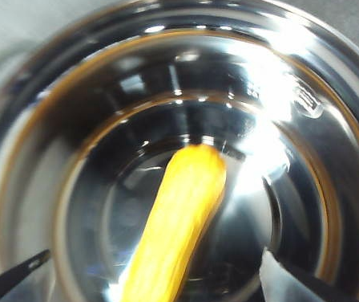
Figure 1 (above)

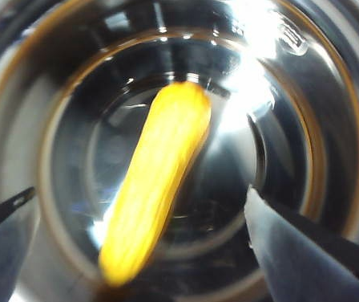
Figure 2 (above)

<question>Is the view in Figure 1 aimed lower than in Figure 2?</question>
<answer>No.</answer>
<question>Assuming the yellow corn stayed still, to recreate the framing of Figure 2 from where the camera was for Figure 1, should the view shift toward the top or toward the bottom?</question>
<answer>Toward the bottom.</answer>
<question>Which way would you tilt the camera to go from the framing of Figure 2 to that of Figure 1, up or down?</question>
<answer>Up.</answer>
